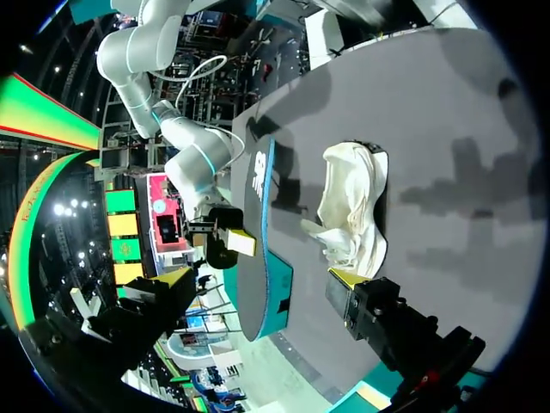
How far away does the spot at pixel (139, 224) sit from the point where this was shot (centimeters)? Return JSON.
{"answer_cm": 551.0}
Is the spot at pixel (314, 329) further away from the camera than the spot at pixel (162, 202)? Return JSON.
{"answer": false}
what is distance of the spot at pixel (147, 288) to the camera
Give it in centimeters. Return JSON.
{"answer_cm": 6.1}
What's the depth to the spot at pixel (152, 215) (centimeters)? Return JSON.
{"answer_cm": 565.8}
What is the depth value of the spot at pixel (330, 248) (centimeters)? Return JSON.
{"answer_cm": 30.3}
What depth does the camera see the spot at pixel (345, 338) at (centimeters)? Return JSON.
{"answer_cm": 36.3}
